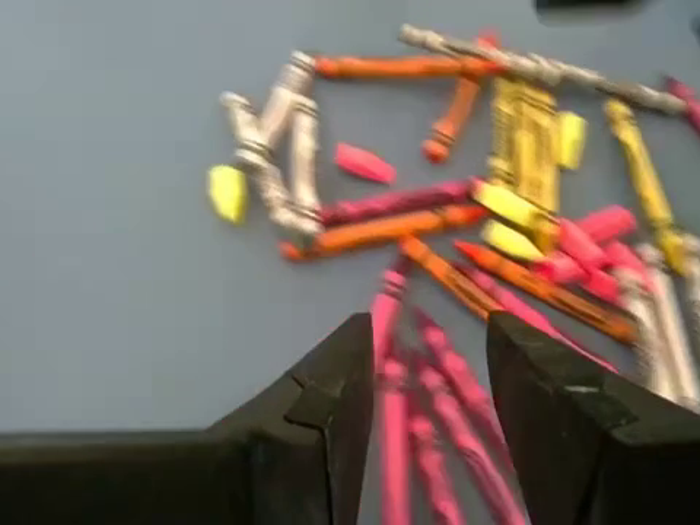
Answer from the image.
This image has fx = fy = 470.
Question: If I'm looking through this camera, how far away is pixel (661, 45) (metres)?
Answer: 0.255 m

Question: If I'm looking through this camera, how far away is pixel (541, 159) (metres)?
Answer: 0.218 m

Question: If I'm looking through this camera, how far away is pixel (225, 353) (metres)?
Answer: 0.191 m

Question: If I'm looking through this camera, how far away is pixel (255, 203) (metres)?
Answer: 0.217 m

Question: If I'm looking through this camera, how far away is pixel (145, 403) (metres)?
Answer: 0.184 m

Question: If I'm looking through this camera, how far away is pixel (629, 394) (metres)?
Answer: 0.065 m

